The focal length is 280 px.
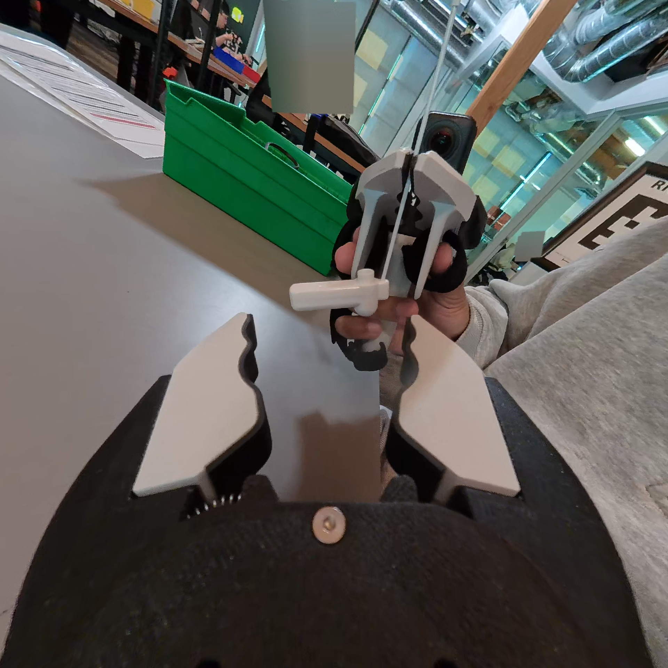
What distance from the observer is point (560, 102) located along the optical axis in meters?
3.867

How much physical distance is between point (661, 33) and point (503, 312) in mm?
3667

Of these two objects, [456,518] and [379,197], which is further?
[379,197]

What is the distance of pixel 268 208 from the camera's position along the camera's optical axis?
0.380 meters

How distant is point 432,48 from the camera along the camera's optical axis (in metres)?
4.913

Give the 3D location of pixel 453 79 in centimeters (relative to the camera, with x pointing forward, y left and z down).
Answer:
(486.4, -206.8, -441.7)

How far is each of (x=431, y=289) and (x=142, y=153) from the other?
0.445m

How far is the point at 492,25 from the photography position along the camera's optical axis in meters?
3.636

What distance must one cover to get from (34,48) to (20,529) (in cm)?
73.3

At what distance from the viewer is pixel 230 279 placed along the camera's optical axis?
0.953 feet

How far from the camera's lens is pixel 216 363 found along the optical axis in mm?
94

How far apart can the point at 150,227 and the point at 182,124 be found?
15.9 cm

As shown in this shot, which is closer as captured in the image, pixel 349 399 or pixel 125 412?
pixel 125 412

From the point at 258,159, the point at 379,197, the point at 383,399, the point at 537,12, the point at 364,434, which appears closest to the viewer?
the point at 379,197

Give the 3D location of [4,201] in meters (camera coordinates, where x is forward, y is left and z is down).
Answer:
(0.209, 0.246, -0.099)

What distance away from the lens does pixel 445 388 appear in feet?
0.274

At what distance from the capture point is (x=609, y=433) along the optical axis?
171 mm

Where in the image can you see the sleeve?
[542,325]
